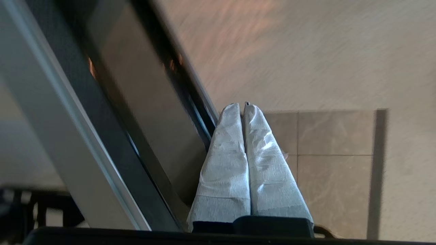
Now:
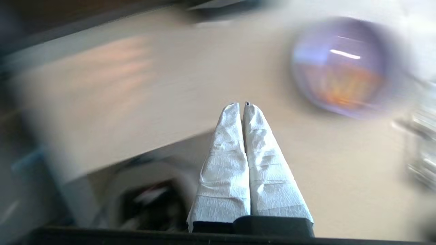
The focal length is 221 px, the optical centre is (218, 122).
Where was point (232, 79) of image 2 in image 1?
[363, 52]
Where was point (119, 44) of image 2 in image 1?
out of view
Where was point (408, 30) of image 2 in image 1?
out of view
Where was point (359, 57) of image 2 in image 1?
out of view
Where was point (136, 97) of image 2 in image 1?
[235, 47]
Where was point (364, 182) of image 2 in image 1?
out of view
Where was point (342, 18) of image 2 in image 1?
out of view
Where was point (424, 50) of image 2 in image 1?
out of view
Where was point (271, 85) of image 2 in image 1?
[413, 71]
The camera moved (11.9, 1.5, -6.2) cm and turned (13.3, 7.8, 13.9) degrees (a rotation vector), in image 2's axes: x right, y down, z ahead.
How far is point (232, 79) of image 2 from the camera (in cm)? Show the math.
Match in image 1: (363, 52)
Lens distortion: small
Corrected for the turn = (363, 52) rotated by (-13.3, -7.8, -13.9) degrees = (305, 83)
Parallax in x = 305 - 232 = 73 px
Pixels from centre = 305 - 218 = 87 px
Depth = (focal length · move right - pixels from centre · move ahead) / parallax = (221 · 11.9 - 87 · (-6.2)) / 73 = (2629.9 - (-539.4)) / 73 = 3169.3 / 73 = 43.4 cm
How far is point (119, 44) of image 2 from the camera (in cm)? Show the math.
Match in image 1: out of view, so can't triangulate
Depth by eye ≈ 43.1 cm
